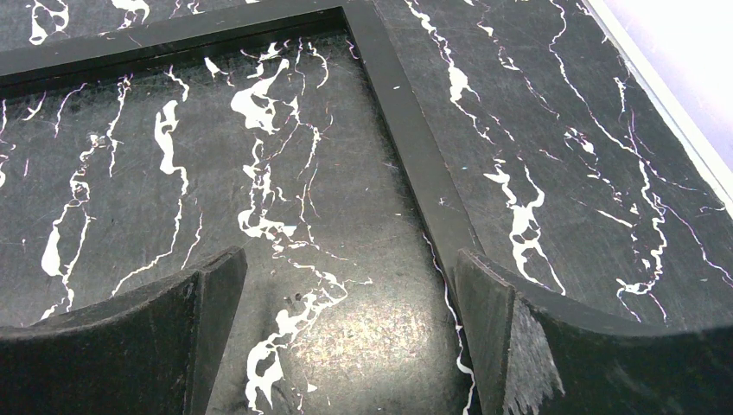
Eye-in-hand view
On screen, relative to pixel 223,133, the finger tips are lower.
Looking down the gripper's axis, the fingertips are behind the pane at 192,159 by 3.0 in.
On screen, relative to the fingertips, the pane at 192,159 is higher.
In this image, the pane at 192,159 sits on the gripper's left.
